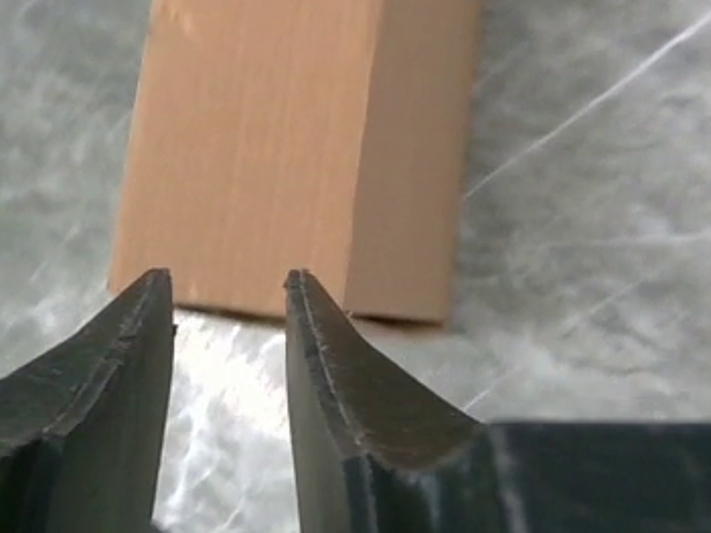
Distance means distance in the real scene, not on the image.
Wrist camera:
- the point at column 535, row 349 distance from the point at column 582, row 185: 0.077 m
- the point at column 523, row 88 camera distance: 0.383 m
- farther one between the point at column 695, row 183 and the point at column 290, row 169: the point at column 695, row 183
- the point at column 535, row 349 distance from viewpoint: 0.374 m
